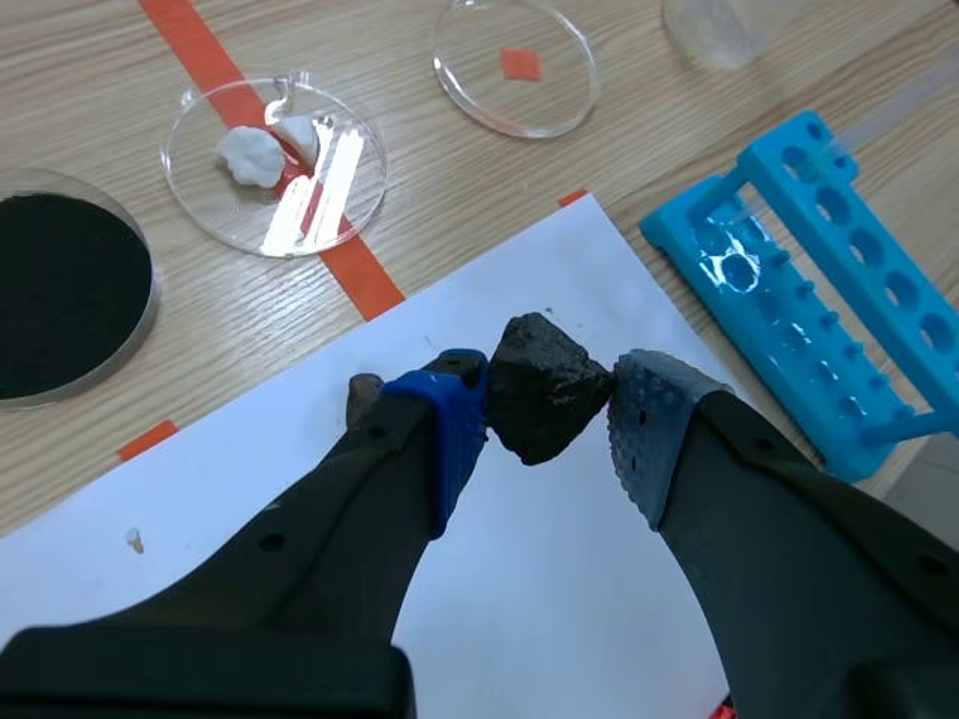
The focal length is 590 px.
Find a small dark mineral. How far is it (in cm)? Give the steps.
Position in the image: (547, 388)
Edge pixels: (497, 431), (575, 342)
Size in pixels = √((575 - 497)² + (431 - 342)²) = 118 px
Real size ≈ 2.7 cm
Depth = focal length × real size / size in pixels = 590 × 2.7 / 118 = 13.5 cm
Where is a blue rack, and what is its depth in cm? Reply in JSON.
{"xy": [844, 403], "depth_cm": 29.1}
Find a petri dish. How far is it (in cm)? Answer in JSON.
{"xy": [477, 30], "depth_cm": 31.5}
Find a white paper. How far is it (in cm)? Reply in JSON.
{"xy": [550, 607], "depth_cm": 22.9}
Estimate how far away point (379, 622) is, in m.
0.101
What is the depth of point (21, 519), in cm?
19.0
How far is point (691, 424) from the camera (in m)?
0.110
